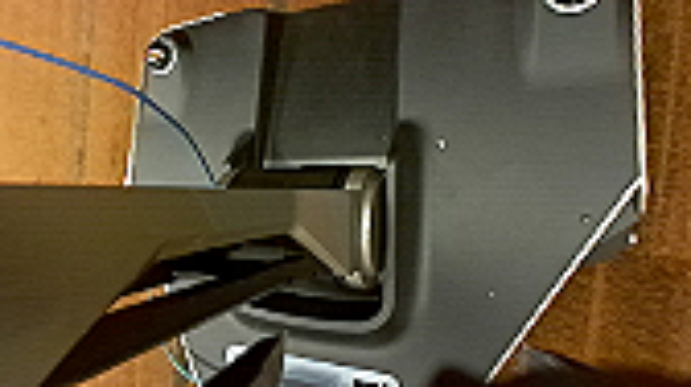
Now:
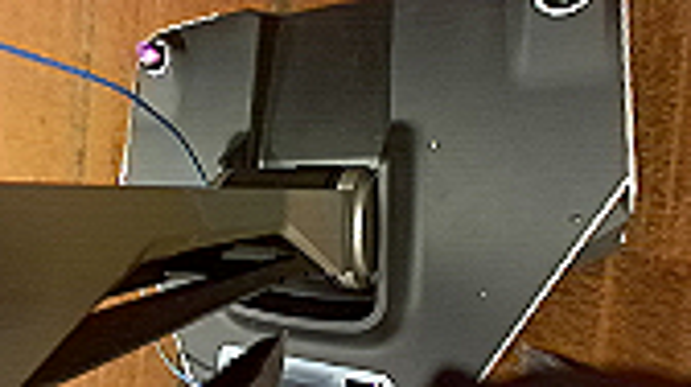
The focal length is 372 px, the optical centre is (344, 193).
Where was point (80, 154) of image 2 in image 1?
[80, 154]
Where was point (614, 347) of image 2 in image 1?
[605, 344]
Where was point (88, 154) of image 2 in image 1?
[88, 154]
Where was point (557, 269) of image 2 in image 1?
moved
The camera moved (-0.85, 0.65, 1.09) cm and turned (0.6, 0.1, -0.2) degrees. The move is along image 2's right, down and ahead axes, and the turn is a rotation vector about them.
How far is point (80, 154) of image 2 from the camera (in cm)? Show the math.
Match in image 1: (80, 154)
Lens distortion: small
Corrected for the turn = (80, 154) rotated by (-0.6, -0.1, 0.2) degrees = (79, 157)
Shift in y = 157 - 154 = 3 px, too small to triangulate
Estimated depth: about 103.6 cm
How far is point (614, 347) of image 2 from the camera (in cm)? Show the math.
Match in image 1: (605, 344)
Lens distortion: small
Corrected for the turn = (605, 344) rotated by (-0.6, -0.1, 0.2) degrees = (605, 349)
Shift in x = 605 - 614 = -9 px, too small to triangulate
Estimated depth: about 57.9 cm
